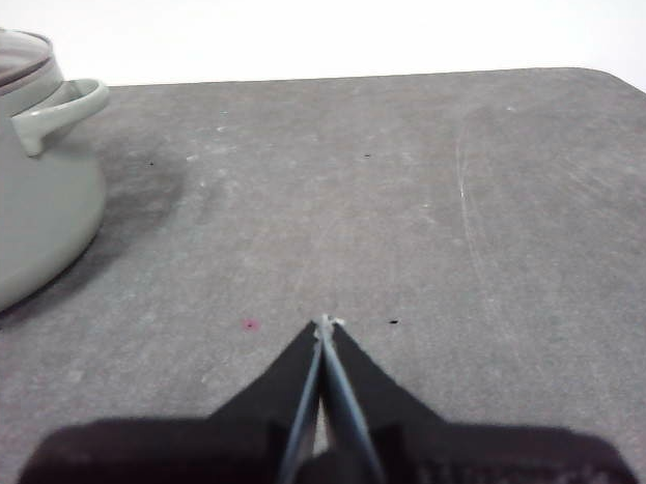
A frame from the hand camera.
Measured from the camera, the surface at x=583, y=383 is 24.7 centimeters away.
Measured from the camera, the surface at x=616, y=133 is 50.4 centimeters away.
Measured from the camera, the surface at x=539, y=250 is 34.2 centimeters away.
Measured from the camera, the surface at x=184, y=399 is 25.0 centimeters away.
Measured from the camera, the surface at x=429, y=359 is 26.4 centimeters away.
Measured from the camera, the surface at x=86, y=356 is 27.8 centimeters away.
